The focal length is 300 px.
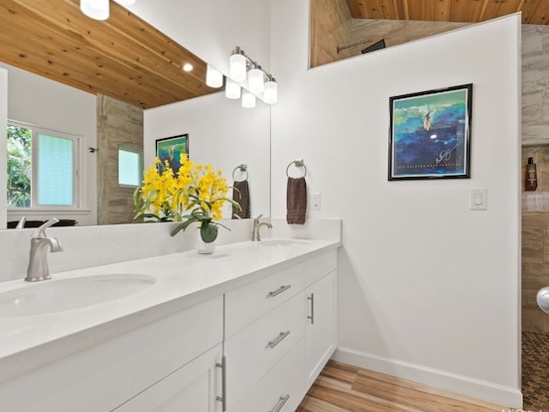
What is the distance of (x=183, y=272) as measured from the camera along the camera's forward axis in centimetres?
105

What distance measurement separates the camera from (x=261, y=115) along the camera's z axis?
230cm

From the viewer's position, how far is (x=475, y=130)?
170cm

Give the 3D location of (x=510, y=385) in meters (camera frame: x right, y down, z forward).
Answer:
(1.24, 0.95, 1.62)

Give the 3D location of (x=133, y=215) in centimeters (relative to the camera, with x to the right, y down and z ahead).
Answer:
(-63, 4, 133)

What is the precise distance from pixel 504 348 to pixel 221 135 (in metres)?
2.02

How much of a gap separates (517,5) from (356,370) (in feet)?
9.34

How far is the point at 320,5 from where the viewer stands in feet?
7.83

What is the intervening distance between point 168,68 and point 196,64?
23cm

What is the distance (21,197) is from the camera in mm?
964

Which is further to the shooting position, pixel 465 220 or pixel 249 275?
pixel 465 220

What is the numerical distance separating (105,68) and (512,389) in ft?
8.23

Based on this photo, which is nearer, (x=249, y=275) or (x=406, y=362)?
(x=249, y=275)

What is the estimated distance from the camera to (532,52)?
256cm

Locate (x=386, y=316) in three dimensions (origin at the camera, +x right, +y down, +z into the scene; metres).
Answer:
(0.71, 0.70, 1.93)

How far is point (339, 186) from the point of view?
6.80ft

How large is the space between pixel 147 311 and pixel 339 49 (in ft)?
9.19

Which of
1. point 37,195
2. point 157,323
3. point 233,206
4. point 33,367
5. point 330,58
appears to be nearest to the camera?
point 33,367

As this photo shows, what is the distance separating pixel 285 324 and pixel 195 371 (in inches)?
23.0

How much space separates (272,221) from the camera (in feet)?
7.57

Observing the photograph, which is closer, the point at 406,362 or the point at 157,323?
the point at 157,323

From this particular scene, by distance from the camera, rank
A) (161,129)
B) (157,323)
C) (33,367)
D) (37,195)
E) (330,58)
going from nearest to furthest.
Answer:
(33,367)
(157,323)
(37,195)
(161,129)
(330,58)

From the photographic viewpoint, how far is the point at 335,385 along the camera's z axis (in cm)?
179
